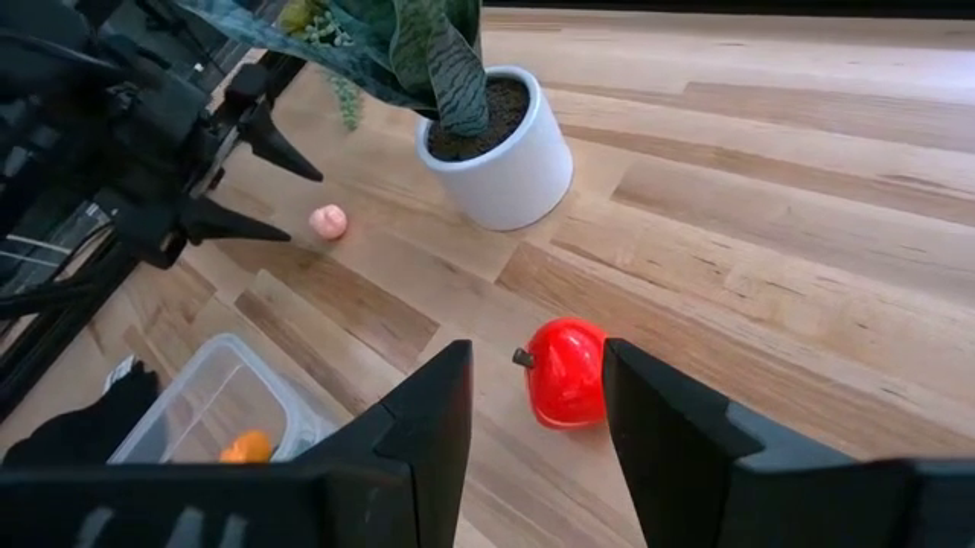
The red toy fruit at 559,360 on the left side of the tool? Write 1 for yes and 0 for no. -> 0
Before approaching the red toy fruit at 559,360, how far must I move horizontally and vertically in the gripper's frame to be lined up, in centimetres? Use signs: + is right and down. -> [2.1, 7.2]
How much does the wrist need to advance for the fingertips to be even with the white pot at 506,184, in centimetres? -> 23.5
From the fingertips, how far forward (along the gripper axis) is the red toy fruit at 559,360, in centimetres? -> 12.3
